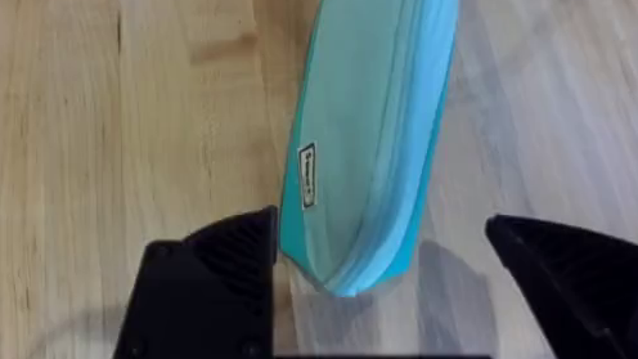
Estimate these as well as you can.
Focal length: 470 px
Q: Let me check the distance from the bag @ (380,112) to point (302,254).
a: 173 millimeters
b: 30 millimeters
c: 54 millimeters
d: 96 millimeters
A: d
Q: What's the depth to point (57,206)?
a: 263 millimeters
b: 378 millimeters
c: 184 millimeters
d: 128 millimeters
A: a
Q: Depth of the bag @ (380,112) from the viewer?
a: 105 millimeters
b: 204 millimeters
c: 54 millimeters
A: b
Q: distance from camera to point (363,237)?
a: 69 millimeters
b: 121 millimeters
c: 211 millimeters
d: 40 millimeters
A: c
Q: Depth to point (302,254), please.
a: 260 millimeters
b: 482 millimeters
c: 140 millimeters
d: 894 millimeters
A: a
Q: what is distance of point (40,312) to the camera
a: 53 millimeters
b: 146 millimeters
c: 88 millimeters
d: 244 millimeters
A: d
